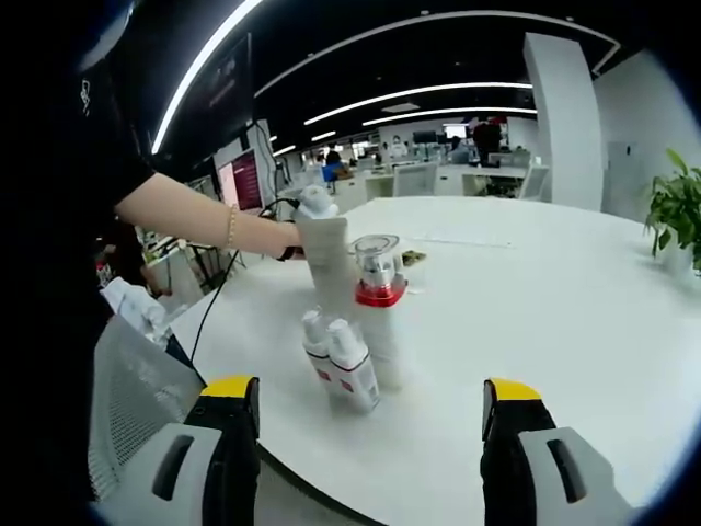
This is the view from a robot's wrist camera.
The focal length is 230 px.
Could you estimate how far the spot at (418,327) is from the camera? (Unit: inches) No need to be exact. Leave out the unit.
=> 13
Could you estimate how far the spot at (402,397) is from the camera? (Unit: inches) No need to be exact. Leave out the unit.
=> 9
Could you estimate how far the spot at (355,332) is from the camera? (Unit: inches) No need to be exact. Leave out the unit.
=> 7
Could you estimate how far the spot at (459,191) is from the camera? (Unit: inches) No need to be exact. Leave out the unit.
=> 86
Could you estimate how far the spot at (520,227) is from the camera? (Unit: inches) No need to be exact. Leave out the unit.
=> 23
